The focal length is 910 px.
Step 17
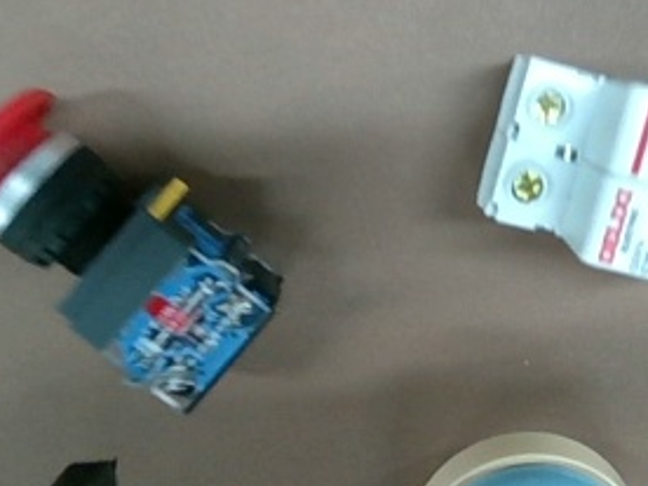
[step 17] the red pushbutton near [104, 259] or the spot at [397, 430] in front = the red pushbutton near [104, 259]
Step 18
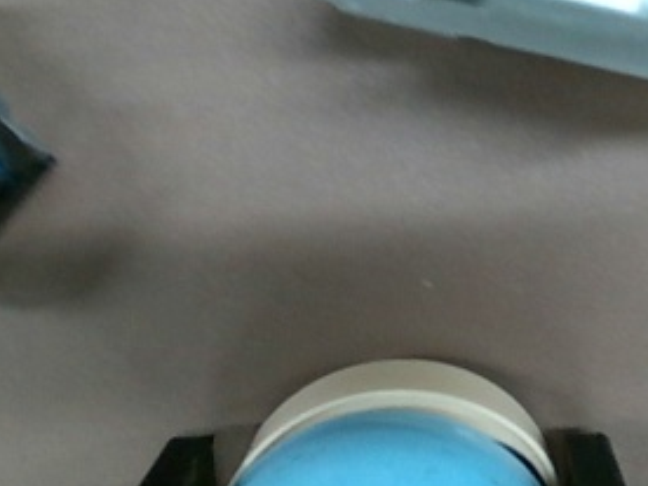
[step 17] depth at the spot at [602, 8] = 21.8 cm
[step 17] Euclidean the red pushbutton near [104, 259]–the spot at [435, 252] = 8.1 cm
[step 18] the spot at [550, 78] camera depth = 14.9 cm
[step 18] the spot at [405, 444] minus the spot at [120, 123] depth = -2.6 cm
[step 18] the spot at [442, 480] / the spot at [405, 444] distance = 0.7 cm
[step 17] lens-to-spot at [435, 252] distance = 23.6 cm
